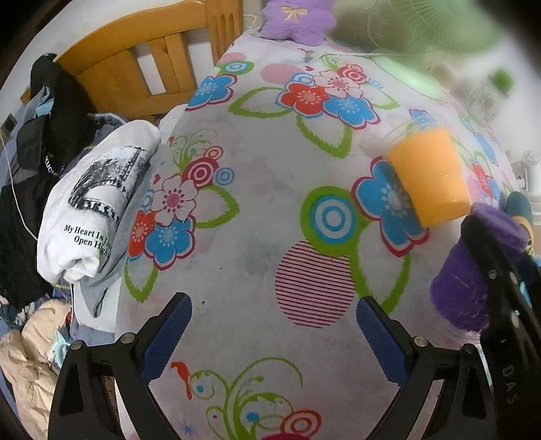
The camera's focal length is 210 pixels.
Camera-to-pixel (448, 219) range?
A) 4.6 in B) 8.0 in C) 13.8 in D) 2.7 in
A
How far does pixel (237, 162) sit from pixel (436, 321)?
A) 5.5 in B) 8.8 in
B
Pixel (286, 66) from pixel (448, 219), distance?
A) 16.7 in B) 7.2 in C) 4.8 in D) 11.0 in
D
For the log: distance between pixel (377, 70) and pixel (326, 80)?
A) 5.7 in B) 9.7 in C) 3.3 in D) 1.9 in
A
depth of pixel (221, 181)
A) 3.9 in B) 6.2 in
B
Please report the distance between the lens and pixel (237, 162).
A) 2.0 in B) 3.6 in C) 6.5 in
C
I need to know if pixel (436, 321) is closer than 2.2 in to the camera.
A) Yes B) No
B
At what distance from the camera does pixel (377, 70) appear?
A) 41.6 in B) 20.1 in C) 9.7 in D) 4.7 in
C
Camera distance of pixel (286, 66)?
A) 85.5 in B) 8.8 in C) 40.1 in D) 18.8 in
B
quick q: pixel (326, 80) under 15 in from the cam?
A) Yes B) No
A
